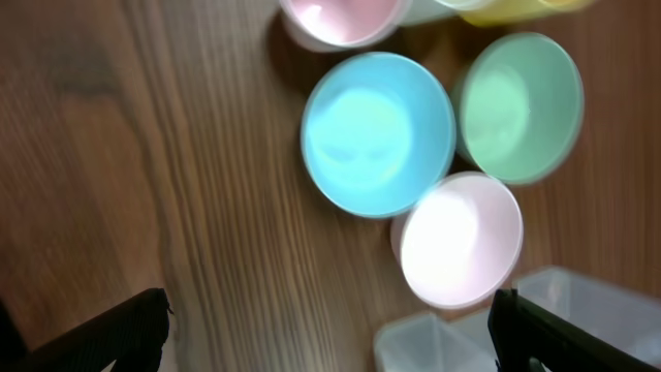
Prompt: Versus the light blue bowl at (377, 132), is the mint cup at (517, 94) further right or further left in the image?
Response: right

Prompt: Which direction, right or left, would a robot push the mint cup at (517, 94) to get it to the pale pink cup at (328, 25)?
Response: left

Prompt: down or up in the image to keep the gripper away from the pale pink cup at (328, 25)?
Response: down

Prompt: In the wrist camera image, which vertical direction is the mint cup at (517, 94) from the pale pink cup at (328, 25)? Reply with down or up.
Response: down

Prompt: Tell me whether the light blue bowl at (377, 132) needs to go down or up in the image to reach the pale pink cup at (328, 25).
Response: up

